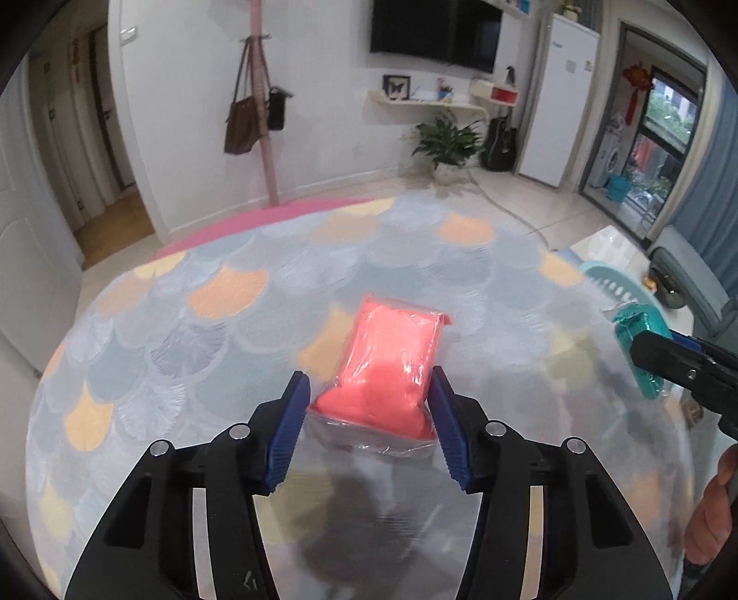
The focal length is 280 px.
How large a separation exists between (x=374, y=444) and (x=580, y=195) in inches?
129.46

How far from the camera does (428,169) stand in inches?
76.35

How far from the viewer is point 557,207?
6.238ft

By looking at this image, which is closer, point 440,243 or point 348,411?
point 348,411

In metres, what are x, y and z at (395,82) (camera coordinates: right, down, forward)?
(0.162, -1.353, 1.323)

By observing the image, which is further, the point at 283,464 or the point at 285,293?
the point at 285,293

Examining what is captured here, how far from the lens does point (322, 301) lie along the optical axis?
6.98 inches

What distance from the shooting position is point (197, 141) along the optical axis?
106.0 centimetres

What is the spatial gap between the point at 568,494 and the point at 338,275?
175 mm

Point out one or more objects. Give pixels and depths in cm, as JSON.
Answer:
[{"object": "patterned bench", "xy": [185, 351], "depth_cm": 15.0}, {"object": "pink bag", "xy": [392, 364], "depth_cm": 11.1}]

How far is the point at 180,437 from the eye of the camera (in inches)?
4.65

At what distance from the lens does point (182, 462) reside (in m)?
0.061

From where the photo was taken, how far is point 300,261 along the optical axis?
19.9 cm

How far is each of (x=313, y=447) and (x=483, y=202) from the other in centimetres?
197.8

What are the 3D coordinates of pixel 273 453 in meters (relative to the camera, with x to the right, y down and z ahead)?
(-0.027, 0.042, 0.070)

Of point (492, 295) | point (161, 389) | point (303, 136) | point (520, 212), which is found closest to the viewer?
point (161, 389)

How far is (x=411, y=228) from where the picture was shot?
0.226m

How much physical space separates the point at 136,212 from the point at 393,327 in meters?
2.520
